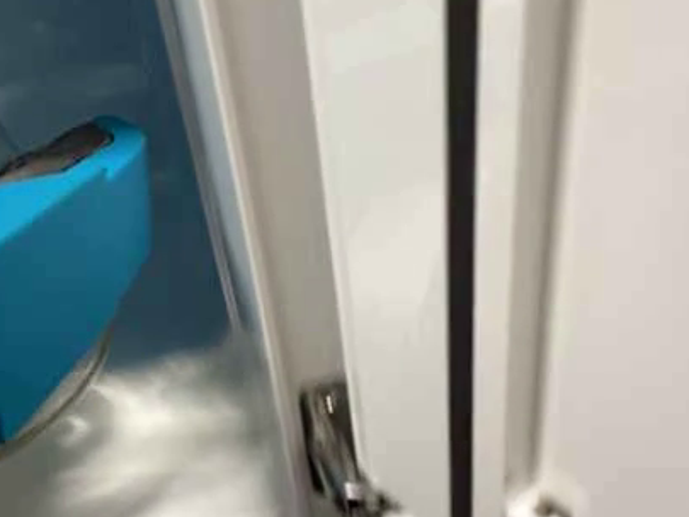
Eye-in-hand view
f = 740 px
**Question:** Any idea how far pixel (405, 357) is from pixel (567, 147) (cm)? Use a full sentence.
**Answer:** Measured in 3D, the distance from pixel (405, 357) to pixel (567, 147) is 5.0 cm.

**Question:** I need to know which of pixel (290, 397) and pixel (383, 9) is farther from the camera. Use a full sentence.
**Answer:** As for pixel (290, 397) and pixel (383, 9), the farther away is pixel (290, 397).

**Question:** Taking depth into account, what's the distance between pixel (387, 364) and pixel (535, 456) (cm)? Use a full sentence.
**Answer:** A string stretched from pixel (387, 364) to pixel (535, 456) would measure 2.8 cm.

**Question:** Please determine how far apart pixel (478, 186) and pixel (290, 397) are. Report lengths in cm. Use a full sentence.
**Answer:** Pixel (478, 186) and pixel (290, 397) sit about 8.1 cm from each other.

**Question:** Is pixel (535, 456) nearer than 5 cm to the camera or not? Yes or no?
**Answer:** no

